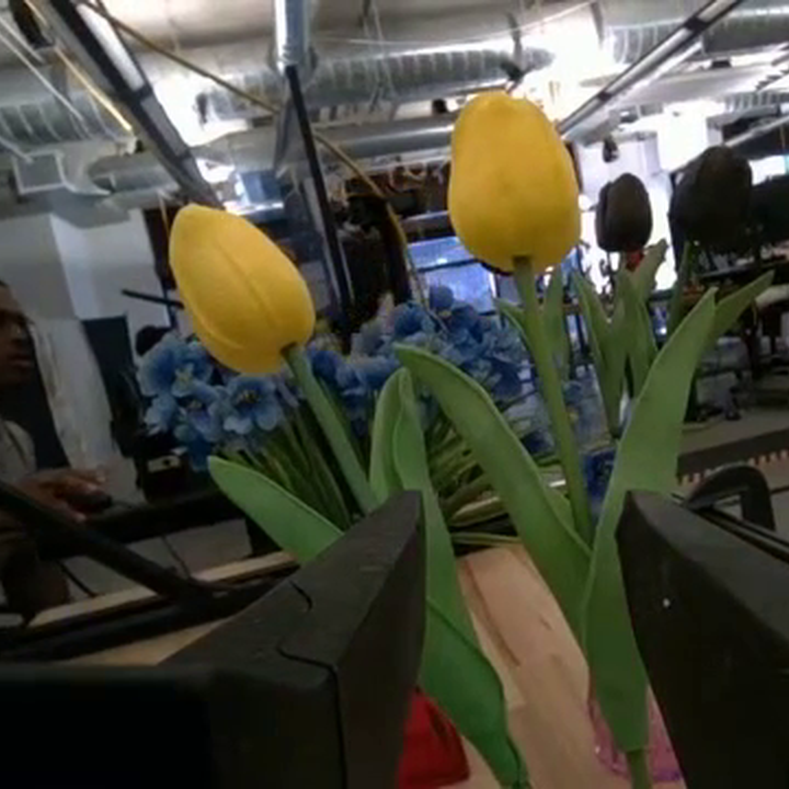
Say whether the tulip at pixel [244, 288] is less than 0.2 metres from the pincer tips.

Yes.

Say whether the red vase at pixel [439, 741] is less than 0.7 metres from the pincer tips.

Yes.

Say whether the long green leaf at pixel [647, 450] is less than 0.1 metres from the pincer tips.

Yes.

